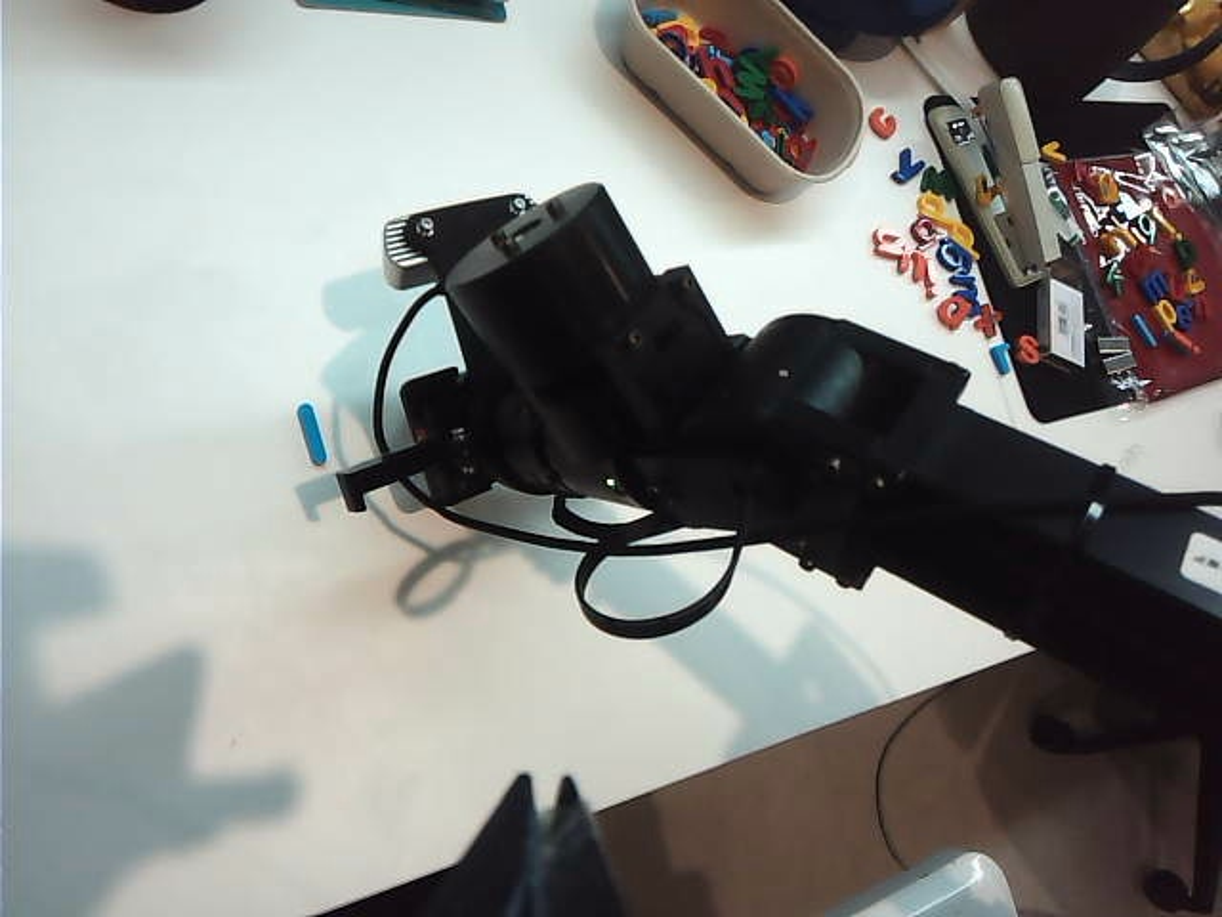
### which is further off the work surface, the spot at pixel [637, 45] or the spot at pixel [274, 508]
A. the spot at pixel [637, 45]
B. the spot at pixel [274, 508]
A. the spot at pixel [637, 45]

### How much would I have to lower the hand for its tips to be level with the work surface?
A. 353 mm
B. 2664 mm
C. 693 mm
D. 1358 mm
A. 353 mm

